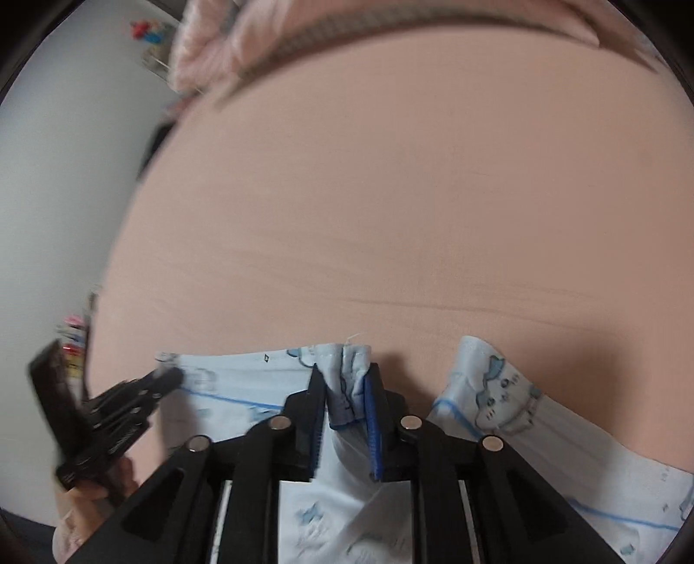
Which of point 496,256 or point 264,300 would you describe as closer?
point 496,256

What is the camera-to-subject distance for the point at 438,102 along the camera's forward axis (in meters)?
0.165

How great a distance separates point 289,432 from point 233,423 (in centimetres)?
11.6

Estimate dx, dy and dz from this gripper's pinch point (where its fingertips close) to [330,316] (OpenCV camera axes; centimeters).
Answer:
(-1.0, -2.7, 2.7)

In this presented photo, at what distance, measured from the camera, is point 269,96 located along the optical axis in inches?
13.15

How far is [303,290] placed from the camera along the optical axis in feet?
0.565

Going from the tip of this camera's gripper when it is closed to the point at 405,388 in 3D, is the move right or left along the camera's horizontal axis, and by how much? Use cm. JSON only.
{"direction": "right", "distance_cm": 2.8}

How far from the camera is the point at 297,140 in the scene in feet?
0.772

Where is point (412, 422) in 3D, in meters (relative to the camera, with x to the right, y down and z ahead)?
(0.021, 0.040, 0.079)

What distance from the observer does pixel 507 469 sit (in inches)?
2.21

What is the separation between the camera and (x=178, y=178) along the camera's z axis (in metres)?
0.427

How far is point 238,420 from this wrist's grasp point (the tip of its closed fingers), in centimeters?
9.5

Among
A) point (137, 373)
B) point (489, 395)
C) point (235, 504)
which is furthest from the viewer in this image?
point (137, 373)

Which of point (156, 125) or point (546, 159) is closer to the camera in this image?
point (546, 159)

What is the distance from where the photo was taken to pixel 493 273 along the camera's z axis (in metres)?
0.118

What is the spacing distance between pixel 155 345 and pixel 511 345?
354 millimetres

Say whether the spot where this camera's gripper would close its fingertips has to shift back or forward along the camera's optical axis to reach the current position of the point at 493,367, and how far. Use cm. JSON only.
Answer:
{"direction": "back", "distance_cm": 2.4}

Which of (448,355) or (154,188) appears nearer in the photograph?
(448,355)

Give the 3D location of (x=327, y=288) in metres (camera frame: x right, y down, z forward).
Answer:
(-0.012, -0.007, 0.163)

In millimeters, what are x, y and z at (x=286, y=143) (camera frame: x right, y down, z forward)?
(-63, -165, 244)

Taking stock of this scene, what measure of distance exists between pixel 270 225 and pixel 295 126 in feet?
0.452

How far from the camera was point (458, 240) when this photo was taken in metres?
0.131

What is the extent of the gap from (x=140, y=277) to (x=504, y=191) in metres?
0.518

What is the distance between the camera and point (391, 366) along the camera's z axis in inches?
5.16

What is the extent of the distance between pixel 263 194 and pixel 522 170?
0.700ft

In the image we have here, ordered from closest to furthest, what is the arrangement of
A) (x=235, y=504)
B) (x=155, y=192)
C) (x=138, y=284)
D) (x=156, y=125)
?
(x=235, y=504) → (x=138, y=284) → (x=155, y=192) → (x=156, y=125)

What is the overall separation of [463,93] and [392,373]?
0.220 metres
